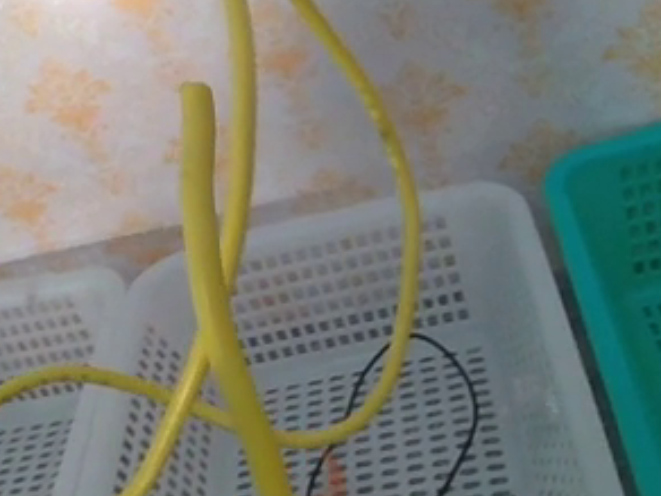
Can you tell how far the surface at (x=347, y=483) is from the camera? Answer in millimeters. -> 540 mm.
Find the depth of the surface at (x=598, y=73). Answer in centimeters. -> 54.1 cm.
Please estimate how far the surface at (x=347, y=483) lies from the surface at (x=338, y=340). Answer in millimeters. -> 110 mm.
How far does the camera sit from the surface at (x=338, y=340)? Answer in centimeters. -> 61.5 cm.
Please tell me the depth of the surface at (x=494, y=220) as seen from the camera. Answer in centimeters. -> 54.9 cm.
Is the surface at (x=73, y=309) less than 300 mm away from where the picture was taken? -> No.
